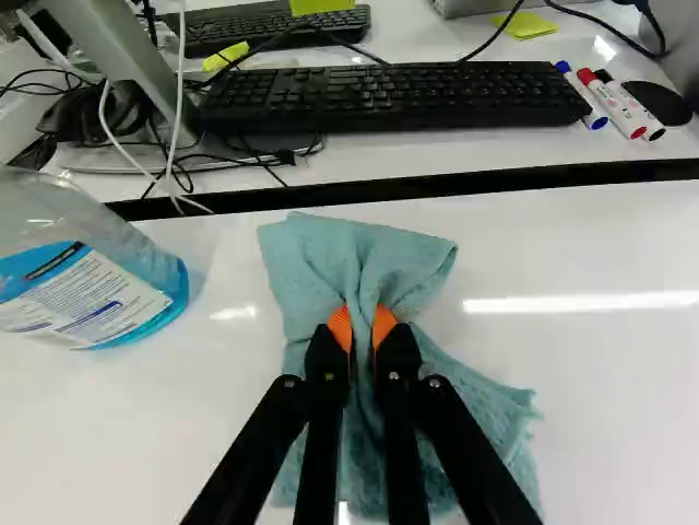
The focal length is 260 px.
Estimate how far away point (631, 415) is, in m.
0.170
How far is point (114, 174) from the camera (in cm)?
30.1
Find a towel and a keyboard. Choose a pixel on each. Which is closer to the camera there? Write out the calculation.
Towel: pixel (316, 254), depth ≈ 17.8 cm
Keyboard: pixel (393, 96), depth ≈ 28.6 cm
Comparison: 17.8 < 28.6
Closer to the camera: towel
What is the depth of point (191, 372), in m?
0.204
